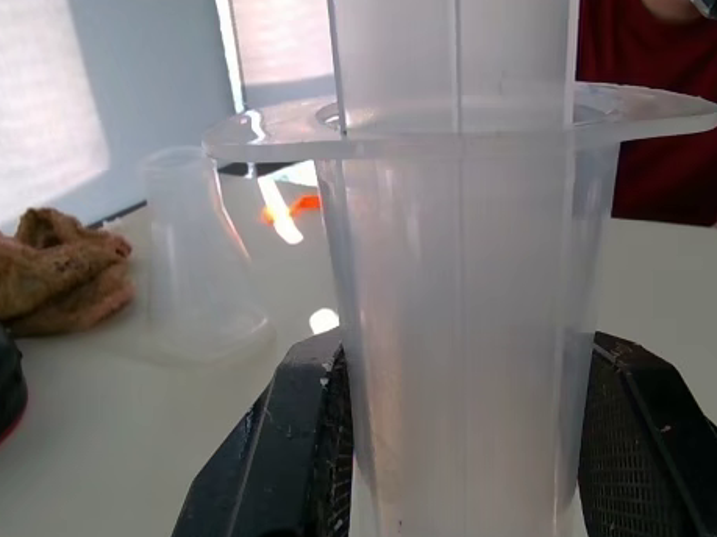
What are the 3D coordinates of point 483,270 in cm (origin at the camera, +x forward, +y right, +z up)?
(7.3, 1.5, 0.0)

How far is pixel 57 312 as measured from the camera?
468 mm

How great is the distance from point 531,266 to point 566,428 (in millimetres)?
26

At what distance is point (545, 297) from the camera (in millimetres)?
75

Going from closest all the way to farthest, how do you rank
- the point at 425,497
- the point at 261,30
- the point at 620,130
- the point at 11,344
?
the point at 620,130 < the point at 425,497 < the point at 11,344 < the point at 261,30

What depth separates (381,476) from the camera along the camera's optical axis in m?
0.089

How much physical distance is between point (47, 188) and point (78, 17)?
0.740 ft

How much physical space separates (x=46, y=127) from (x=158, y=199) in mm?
514

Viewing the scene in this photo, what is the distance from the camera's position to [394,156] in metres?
0.069

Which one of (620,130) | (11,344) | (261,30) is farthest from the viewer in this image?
(261,30)

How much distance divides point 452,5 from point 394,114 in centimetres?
1.3

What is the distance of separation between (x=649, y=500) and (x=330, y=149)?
0.052 m

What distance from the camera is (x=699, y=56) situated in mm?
821

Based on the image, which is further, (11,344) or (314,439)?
(11,344)

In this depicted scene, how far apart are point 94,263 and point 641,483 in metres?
0.495

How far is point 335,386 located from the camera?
0.263 feet

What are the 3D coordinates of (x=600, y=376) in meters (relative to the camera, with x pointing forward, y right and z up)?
(0.080, 0.032, -0.015)

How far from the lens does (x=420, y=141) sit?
2.66 inches

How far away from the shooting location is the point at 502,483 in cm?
8.5

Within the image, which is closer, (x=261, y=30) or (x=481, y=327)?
(x=481, y=327)

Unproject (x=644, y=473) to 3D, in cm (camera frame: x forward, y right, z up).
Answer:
(6.4, 3.1, -2.2)

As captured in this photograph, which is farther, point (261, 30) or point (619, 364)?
point (261, 30)

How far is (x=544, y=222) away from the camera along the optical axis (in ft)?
0.233
